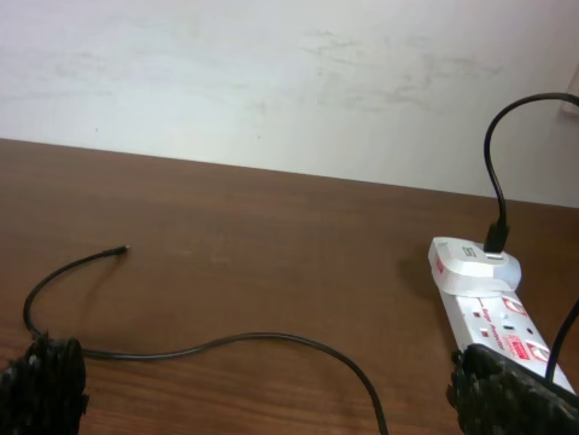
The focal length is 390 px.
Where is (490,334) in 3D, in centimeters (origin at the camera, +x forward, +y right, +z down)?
(31.8, 16.1, 9.3)

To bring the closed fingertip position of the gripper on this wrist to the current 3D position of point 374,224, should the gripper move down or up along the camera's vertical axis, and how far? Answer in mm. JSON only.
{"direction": "up", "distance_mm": 26}

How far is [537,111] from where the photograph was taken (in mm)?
557

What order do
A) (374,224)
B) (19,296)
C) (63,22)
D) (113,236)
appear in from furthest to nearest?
(63,22) → (374,224) → (113,236) → (19,296)

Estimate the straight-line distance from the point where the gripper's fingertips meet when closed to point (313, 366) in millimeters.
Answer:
224

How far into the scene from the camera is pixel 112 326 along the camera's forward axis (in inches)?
12.38

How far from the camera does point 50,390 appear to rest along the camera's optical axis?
79mm

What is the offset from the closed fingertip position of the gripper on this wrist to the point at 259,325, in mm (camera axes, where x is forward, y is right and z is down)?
(238, -22, 57)

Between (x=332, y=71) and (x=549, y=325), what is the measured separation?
400mm

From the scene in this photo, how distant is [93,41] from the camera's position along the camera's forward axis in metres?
0.557

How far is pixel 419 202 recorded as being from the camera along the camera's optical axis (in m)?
0.579

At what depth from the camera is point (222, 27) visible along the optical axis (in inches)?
21.05

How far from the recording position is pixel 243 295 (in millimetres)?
365

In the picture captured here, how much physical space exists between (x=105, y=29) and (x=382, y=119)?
0.421 m

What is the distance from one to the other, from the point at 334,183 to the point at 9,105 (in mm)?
542

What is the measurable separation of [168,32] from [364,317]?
46.4 centimetres

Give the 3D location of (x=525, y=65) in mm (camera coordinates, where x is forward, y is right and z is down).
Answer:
(529, 315, -202)

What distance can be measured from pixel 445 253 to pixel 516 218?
27.7 centimetres

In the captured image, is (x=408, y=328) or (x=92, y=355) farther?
(x=408, y=328)

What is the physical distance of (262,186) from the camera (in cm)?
57.3

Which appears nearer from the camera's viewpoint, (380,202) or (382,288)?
(382,288)

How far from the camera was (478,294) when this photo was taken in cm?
34.8

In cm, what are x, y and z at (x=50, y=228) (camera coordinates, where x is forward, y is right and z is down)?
(42.6, -26.8, 1.3)

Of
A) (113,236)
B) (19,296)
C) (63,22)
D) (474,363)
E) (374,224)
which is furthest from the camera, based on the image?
(63,22)

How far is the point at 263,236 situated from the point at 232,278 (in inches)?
3.39

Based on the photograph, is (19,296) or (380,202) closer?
(19,296)

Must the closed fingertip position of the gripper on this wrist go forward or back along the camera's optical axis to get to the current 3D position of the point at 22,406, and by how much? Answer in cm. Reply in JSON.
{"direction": "back", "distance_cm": 2.4}
